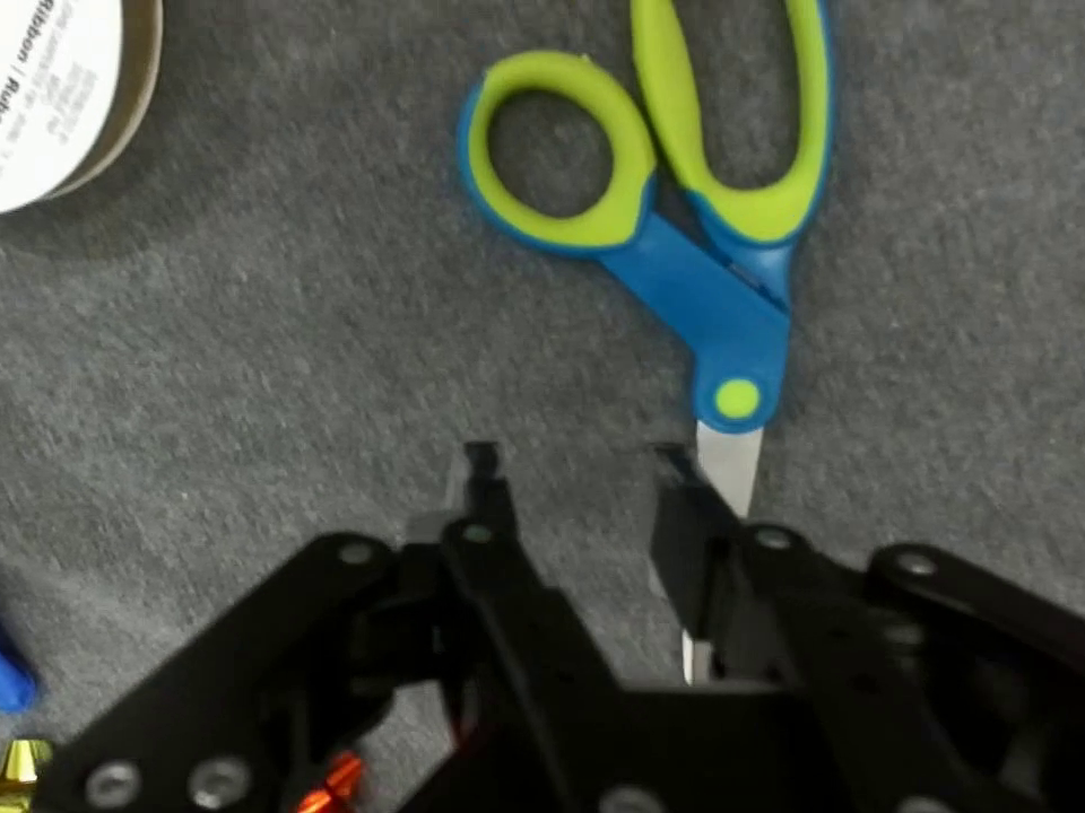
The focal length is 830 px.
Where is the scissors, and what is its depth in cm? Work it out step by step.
Location: (711, 286)
Endpoints: (470, 192), (791, 260)
Size in pixels = √((791 − 470)² + (260 − 192)²) = 328 px
Actual size ≈ 7.7 cm
Depth = focal length × actual size ÷ size in pixels = 830 × 7.7 ÷ 328 = 19.5 cm
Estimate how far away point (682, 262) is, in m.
0.198
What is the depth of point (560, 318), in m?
0.217
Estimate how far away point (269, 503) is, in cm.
25.1
